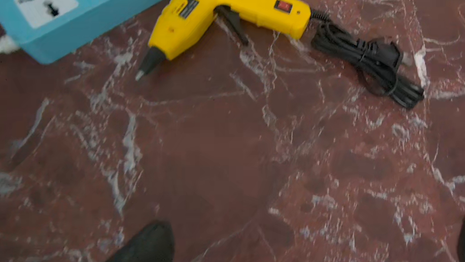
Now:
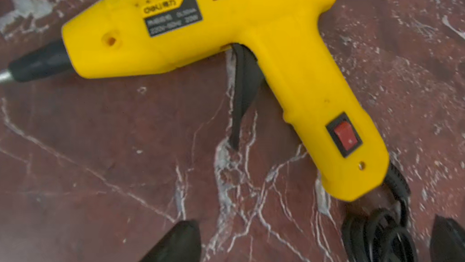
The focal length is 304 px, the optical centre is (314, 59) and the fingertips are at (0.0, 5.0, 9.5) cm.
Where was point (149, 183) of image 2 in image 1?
[222, 86]
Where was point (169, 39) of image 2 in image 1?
[192, 17]
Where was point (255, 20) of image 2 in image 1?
out of view
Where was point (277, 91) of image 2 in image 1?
[246, 12]
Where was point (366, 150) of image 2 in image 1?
[295, 6]
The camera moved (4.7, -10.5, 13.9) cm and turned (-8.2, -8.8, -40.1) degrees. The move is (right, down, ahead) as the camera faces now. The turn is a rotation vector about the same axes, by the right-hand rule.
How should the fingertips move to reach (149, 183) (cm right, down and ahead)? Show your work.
In image 1: (222, 86)
Lens distortion: small
Without the rotation = (222, 86) rotated by (8.2, 8.8, 40.1) degrees = (285, -3)
Shift in y = -3 − 183 = -186 px
Pixels from centre = -3 − 59 = -62 px
Depth = (focal length × move down − pixels from centre × move ahead) / shift = (304 × (-10.5) − (-62) × 13.9) / (-186) = (-3192 − (-861.8)) / (-186) = -2330.2 / (-186) = 12.5 cm
Right of the camera ≈ -6.8 cm
Down from the camera ≈ 4.8 cm
Offset = (right, down, depth) − fingertips = (-6.8, 4.8, 12.5) − (0.0, 5.0, 9.5) = (-6.8, -0.2, 3.0) cm
Would the fingertips close on that exact spot? no
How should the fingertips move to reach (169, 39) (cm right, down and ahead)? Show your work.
In image 1: (192, 17)
Lens distortion: small
Without the rotation = (192, 17) rotated by (8.2, 8.8, 40.1) degrees = (305, -77)
Shift in x = 305 − 169 = 136 px
Pixels from centre = 305 − 314 = -9 px
Depth = (focal length × move right − pixels from centre × move ahead) / shift = (304 × 4.7 − (-9) × 13.9) / 136 = (1428.8 − (-125.1)) / 136 = 1553.9 / 136 = 11.4 cm
Right of the camera = (x − centre x) × depth / focal length = (169 − 314) × 11.4 / 304 = -5.4 cm
Down from the camera = (y − centre y) × depth / focal length = (39 − 59) × 11.4 / 304 = -0.8 cm
Offset = (right, down, depth) − fingertips = (-5.4, -0.8, 11.4) − (0.0, 5.0, 9.5) = (-5.4, -5.8, 1.9) cm
Would the fingertips close on that exact spot? no
